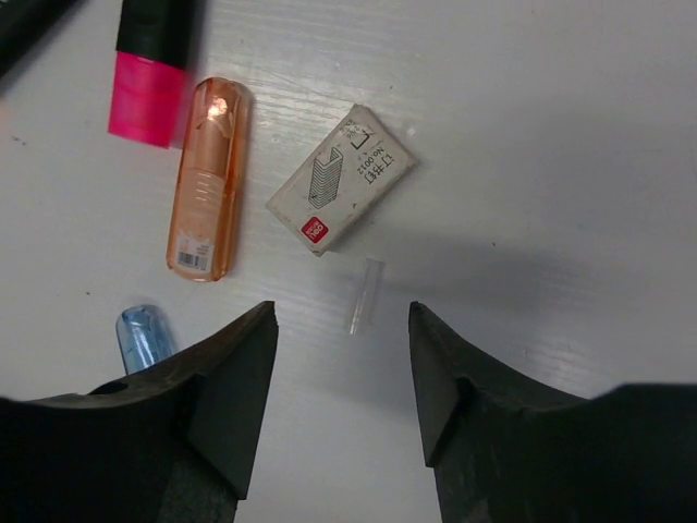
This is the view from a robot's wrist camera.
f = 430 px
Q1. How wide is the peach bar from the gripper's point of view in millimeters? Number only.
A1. 27

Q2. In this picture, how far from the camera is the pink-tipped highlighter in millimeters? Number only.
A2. 161

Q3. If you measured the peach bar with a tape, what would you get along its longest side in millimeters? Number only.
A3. 83

